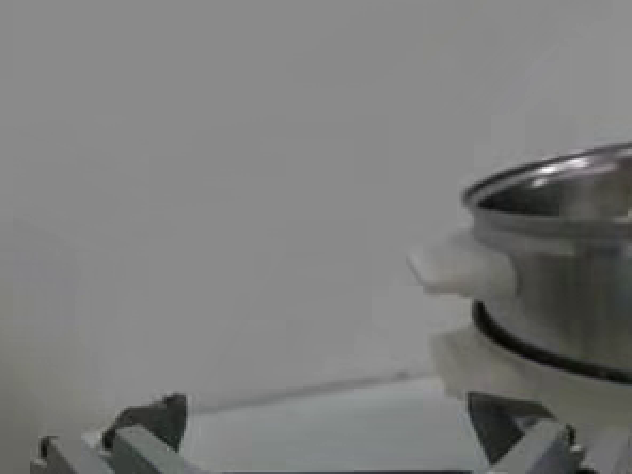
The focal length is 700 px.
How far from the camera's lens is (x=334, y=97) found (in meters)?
0.679

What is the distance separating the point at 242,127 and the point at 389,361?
0.282 m

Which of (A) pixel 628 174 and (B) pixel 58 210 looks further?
(B) pixel 58 210

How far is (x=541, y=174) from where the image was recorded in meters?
0.494

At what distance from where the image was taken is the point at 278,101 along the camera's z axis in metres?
0.679

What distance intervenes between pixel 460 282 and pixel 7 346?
1.788 feet

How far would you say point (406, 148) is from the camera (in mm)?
686

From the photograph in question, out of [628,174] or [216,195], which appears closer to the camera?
[628,174]

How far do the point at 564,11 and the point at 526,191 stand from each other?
10.61 inches

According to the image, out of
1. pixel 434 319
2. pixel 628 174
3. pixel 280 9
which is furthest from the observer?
pixel 434 319

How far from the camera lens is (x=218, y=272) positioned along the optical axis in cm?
70.9

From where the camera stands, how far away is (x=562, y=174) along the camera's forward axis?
1.636ft

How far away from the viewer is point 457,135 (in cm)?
68.4

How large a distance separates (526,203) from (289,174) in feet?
0.892

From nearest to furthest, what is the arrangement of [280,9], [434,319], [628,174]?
[628,174]
[280,9]
[434,319]

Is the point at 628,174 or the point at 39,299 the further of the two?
the point at 39,299

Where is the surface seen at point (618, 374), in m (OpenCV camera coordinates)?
(0.132, 0.060, 0.310)

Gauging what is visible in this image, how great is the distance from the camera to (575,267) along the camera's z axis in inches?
12.28

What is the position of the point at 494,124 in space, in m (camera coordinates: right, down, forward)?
(0.171, -0.108, 0.682)

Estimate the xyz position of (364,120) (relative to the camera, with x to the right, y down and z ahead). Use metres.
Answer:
(0.046, -0.112, 0.682)

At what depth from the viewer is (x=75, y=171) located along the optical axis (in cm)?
69.2

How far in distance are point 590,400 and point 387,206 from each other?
0.391 meters

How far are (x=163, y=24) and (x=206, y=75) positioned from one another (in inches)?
2.48
